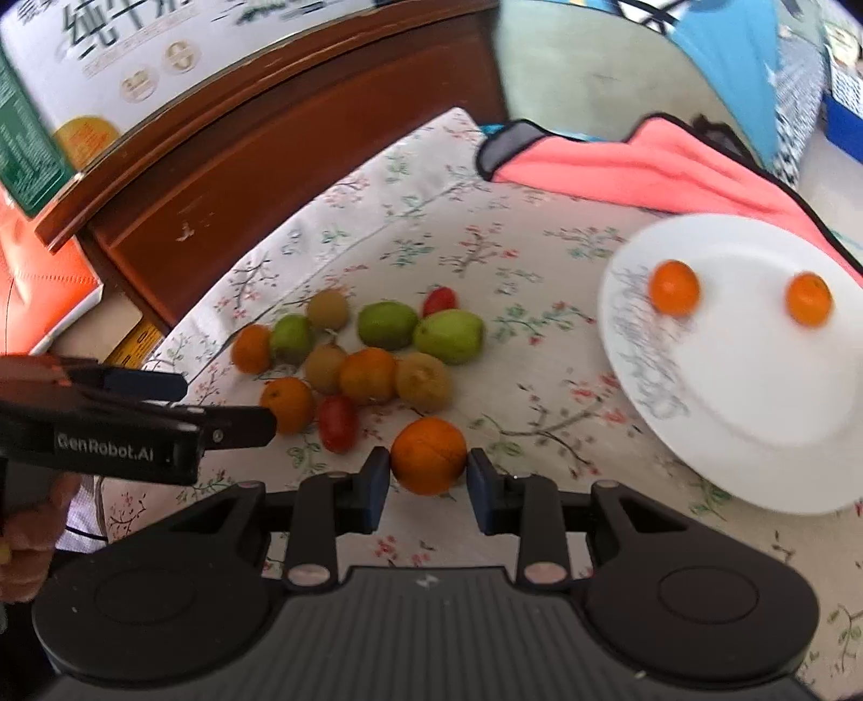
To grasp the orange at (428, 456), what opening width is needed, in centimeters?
2.6 cm

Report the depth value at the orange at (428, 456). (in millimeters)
134 mm

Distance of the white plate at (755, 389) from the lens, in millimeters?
150 mm

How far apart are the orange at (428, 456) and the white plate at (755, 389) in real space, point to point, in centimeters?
16.5 cm

